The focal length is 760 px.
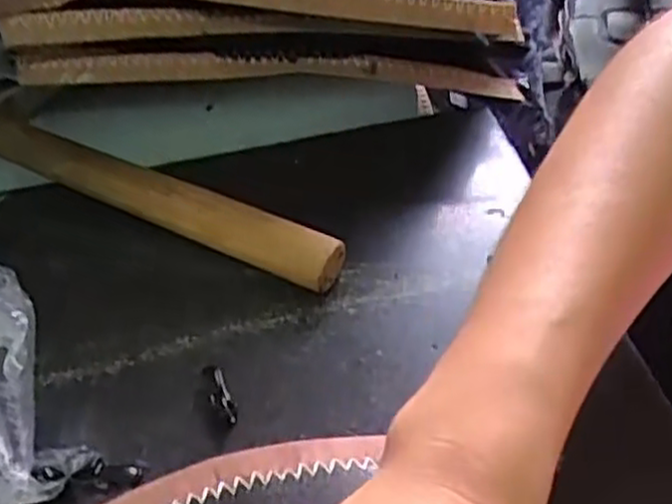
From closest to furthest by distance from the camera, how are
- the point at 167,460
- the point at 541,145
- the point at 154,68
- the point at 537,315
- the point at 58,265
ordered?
the point at 537,315 → the point at 167,460 → the point at 58,265 → the point at 154,68 → the point at 541,145

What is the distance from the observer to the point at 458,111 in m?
0.437

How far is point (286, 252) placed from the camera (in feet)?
1.141

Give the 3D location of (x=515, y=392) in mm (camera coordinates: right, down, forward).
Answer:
(48, 38, 203)

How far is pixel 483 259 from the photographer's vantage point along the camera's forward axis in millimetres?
362

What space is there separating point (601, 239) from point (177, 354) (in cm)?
18.7

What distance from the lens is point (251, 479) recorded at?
0.278m

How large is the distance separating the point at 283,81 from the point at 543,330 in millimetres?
246

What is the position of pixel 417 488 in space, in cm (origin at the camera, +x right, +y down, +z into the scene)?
(2.1, 6.1, 19.6)

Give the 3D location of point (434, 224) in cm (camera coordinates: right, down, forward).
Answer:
(4.9, -1.4, 37.8)

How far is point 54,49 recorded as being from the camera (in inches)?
15.95

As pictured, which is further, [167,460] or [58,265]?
[58,265]

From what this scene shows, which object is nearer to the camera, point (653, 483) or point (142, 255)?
point (653, 483)

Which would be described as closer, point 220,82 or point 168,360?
point 168,360

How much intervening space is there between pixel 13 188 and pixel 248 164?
0.410 ft

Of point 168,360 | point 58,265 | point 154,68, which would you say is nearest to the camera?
point 168,360

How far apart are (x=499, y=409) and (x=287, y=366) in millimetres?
142

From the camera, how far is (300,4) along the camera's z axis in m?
0.381

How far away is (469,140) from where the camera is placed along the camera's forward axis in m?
0.443

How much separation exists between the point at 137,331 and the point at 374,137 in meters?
0.180

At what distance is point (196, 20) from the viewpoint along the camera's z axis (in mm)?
396

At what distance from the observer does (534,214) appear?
25.6 cm

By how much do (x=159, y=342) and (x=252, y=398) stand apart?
0.054 meters
